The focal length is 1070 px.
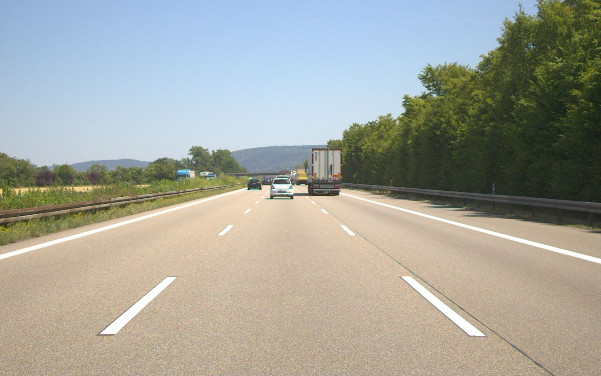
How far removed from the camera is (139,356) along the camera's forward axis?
9.02 m

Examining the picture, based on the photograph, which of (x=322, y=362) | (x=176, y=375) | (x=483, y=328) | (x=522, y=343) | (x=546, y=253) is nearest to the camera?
(x=176, y=375)

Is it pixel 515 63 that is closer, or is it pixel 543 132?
pixel 543 132

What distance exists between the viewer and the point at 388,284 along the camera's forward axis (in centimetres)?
1529

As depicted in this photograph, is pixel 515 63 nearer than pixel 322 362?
No

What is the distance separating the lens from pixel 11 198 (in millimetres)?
31344

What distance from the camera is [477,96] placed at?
70.9 metres

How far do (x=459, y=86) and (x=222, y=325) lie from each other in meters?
65.6

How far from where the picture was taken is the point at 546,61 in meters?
49.3

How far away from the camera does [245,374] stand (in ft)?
27.0

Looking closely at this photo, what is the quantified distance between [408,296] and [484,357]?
4.60 metres

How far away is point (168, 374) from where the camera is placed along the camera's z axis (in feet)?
27.2

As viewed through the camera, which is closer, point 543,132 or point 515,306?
point 515,306

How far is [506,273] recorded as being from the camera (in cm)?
1700

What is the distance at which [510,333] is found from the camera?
34.5 feet

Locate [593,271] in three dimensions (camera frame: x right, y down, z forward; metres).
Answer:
(4.81, 1.41, 17.48)

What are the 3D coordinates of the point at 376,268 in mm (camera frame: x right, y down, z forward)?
(1309, 1396, 17976)

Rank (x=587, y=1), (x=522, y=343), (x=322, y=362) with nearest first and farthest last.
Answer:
(x=322, y=362), (x=522, y=343), (x=587, y=1)

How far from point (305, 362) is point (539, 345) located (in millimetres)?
2448

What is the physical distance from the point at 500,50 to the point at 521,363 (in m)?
57.0

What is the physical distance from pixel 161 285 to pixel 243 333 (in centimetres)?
472

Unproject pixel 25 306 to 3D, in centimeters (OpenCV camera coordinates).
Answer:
(-317, 141, 1246)

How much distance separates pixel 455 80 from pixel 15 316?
70.0 m
